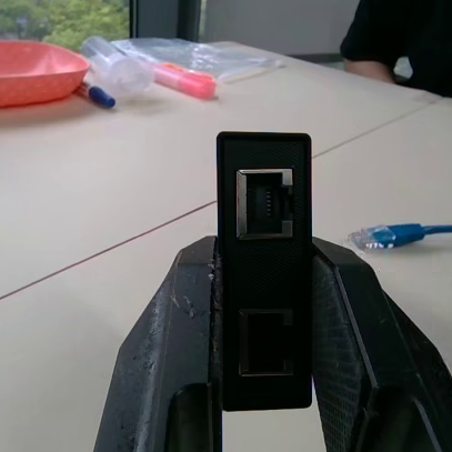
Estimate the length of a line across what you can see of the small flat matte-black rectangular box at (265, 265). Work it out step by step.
Physical size ≈ 5.6 cm
Endpoints: (264, 133), (267, 408)
Size in pixels = √((267 - 264)² + (408 - 133)²) = 275 px
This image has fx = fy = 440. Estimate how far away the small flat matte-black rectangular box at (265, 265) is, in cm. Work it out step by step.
Distance from the camera = focal length × physical size / size in pixels = 440 × 5.6 / 275 = 9.0 cm
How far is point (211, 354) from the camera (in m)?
0.061
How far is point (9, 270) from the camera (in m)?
0.231
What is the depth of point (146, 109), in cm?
49.5
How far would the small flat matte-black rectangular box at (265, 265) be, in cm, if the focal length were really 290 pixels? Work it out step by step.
Distance from the camera = focal length × physical size / size in pixels = 290 × 5.6 / 275 = 5.9 cm
